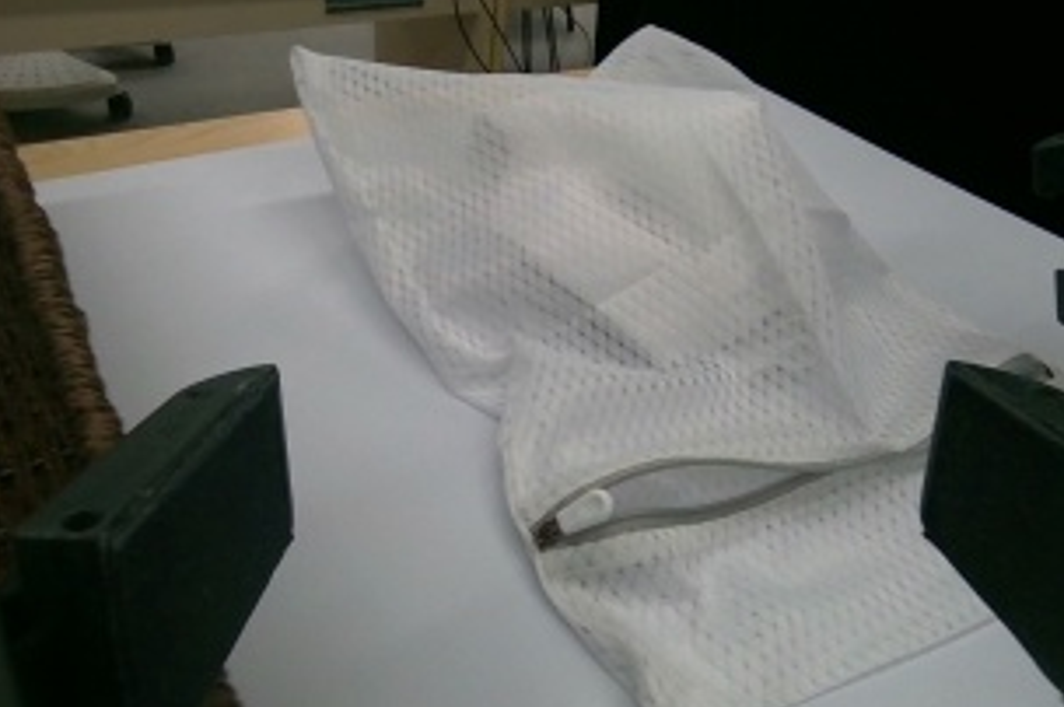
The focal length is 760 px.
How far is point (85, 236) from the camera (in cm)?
36.8
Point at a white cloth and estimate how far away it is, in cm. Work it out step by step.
Pixel: (635, 285)
Endpoints: (564, 80), (886, 662)
Apparent size = sqrt((886 - 564)**2 + (662 - 80)**2) = 665 px
Physical size ~ 27.3 cm
Distance = focal length * physical size / apparent size = 760 * 27.3 / 665 = 31.2 cm
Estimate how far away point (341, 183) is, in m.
0.359
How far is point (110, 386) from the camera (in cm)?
29.6
